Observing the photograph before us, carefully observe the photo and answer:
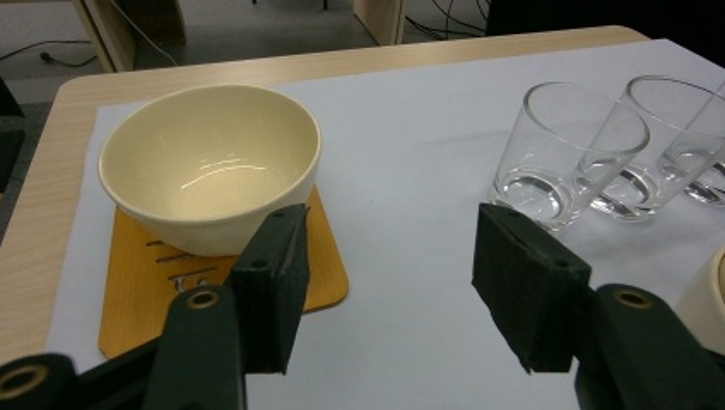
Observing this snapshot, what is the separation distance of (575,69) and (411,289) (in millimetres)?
380

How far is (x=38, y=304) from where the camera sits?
0.232 meters

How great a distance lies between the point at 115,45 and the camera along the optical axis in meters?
1.426

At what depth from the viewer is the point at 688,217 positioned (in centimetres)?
29.1

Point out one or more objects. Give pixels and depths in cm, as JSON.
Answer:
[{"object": "coaster", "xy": [144, 289], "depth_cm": 22.0}]

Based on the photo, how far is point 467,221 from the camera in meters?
0.275

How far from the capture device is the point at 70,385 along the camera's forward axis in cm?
5.4

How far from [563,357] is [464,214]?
0.208 metres

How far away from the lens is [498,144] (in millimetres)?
338

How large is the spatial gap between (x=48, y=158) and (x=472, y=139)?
0.376 meters

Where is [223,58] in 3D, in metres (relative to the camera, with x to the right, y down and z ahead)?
(-0.641, -0.682, 1.710)

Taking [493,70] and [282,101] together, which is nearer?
[282,101]

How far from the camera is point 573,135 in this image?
266 millimetres

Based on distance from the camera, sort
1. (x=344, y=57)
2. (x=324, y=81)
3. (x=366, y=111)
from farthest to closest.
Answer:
(x=344, y=57), (x=324, y=81), (x=366, y=111)

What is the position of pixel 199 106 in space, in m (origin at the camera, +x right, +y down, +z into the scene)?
(-0.110, -0.067, 0.249)

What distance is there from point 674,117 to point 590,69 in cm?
20.8

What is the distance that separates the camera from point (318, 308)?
0.221 m

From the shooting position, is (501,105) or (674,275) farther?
(501,105)
